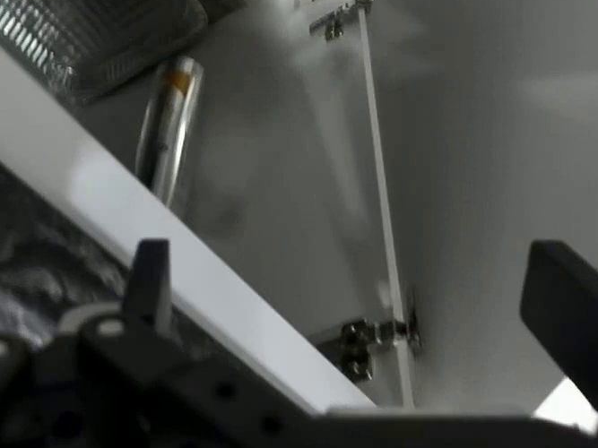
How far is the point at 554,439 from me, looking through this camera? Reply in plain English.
0.097 metres, roughly.
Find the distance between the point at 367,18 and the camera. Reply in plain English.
It's 0.809 metres away.
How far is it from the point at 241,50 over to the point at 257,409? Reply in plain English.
Approximately 0.880 metres.
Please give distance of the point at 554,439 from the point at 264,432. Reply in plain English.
Roughly 0.041 metres.
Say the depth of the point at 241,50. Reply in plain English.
About 0.923 metres.
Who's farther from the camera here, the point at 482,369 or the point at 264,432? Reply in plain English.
Farther: the point at 482,369
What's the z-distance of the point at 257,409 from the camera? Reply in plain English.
I'd estimate 0.089 metres.
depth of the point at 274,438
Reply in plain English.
Estimated at 0.085 metres.
